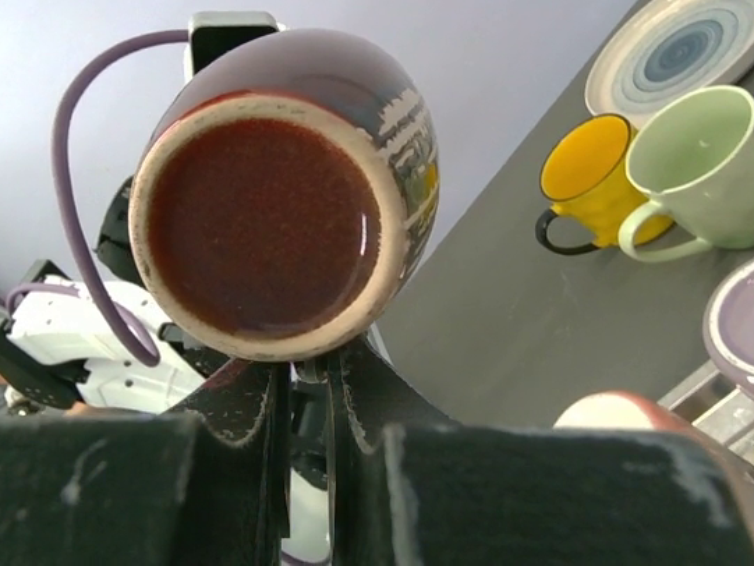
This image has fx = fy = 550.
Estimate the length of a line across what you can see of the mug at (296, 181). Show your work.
True size ≈ 6.4 cm
Opposite edges: (194, 335), (382, 52)
Size in the image = √((382 − 194)² + (335 − 52)²) = 340 px
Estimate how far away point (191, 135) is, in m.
0.09
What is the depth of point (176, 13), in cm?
64.9
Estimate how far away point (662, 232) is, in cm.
45.4
